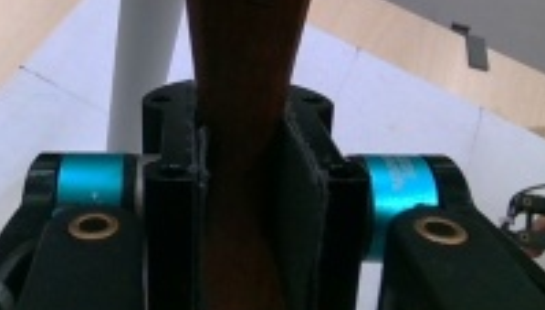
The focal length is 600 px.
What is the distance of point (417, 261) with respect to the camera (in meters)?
0.073

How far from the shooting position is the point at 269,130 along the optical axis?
0.362 feet

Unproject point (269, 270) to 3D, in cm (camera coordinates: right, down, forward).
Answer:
(-0.1, 2.4, 12.8)

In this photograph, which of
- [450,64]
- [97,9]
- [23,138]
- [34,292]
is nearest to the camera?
[34,292]

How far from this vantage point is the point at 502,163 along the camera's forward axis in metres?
0.568

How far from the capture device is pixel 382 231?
8.8 cm

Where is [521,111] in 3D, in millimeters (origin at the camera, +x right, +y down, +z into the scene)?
(238, -45, 621)

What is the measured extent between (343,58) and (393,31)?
8.4cm

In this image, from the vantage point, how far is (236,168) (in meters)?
0.115

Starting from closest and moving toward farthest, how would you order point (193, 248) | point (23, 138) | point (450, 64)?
1. point (193, 248)
2. point (23, 138)
3. point (450, 64)

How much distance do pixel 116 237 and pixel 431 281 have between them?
1.42 inches

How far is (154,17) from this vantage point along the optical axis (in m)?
0.174

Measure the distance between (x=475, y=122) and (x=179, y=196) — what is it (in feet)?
1.770

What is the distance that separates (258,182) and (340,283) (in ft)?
0.107

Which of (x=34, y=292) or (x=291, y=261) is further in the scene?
(x=291, y=261)

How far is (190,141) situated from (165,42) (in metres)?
0.098

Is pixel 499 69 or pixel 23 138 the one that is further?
pixel 499 69

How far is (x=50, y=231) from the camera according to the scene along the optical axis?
0.231ft

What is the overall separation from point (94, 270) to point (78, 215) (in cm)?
1.2

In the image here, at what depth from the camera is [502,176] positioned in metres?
0.561

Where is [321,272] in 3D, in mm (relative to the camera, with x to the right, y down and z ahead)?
(7, 17, 90)

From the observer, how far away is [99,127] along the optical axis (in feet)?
1.544
